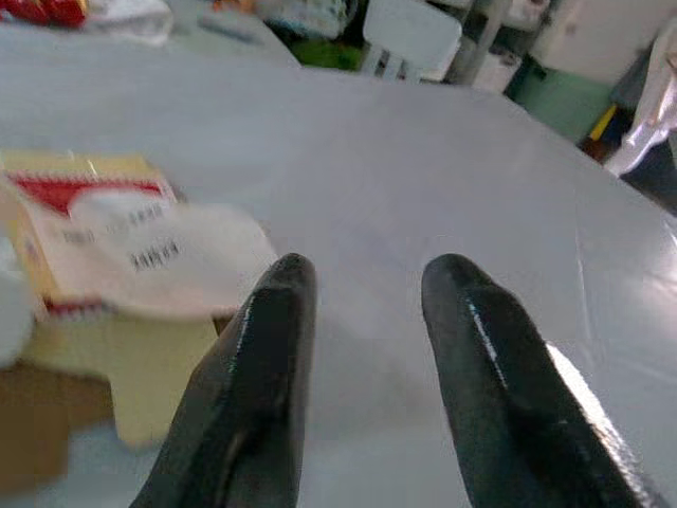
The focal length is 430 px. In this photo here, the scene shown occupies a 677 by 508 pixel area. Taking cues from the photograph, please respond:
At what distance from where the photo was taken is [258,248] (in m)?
0.202

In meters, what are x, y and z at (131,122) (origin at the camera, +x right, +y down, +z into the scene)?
(-0.132, -0.081, 0.279)

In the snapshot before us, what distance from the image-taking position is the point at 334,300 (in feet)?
0.716

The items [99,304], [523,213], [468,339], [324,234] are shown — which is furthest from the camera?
[523,213]

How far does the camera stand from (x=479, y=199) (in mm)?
353

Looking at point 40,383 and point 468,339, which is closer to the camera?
point 468,339

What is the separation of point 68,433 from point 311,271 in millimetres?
101

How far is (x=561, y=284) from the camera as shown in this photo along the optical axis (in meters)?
0.296

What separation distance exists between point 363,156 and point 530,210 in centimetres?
15.2

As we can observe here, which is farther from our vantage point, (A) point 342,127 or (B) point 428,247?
(A) point 342,127

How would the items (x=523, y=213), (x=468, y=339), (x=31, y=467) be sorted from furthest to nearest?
1. (x=523, y=213)
2. (x=31, y=467)
3. (x=468, y=339)

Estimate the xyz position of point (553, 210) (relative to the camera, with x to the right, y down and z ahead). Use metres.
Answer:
(0.194, -0.033, 0.383)

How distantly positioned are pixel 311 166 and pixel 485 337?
25.4cm

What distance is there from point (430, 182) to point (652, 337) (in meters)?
0.185

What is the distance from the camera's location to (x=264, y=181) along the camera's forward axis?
0.903ft

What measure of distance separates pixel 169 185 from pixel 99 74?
13.9 cm

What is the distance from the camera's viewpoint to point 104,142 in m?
0.253

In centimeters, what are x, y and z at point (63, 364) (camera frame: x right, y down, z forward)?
(-9.2, 3.9, 14.5)

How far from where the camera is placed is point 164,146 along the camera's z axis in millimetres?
269

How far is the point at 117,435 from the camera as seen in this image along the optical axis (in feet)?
0.448

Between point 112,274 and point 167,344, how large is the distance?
0.036 m

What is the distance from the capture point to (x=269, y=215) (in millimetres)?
252

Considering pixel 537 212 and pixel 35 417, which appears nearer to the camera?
pixel 35 417
